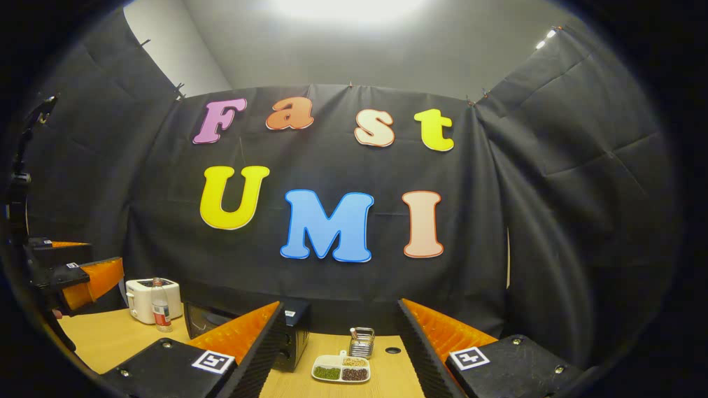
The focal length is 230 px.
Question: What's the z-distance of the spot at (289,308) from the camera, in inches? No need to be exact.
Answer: 22 inches

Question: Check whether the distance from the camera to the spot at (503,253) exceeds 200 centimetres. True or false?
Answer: false

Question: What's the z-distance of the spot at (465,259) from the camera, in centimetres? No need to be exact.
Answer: 80 centimetres

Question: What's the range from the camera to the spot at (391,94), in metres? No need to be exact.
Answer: 1.08 metres

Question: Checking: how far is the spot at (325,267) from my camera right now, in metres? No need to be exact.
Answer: 0.77 metres

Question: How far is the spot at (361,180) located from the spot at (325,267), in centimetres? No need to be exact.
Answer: 40 centimetres

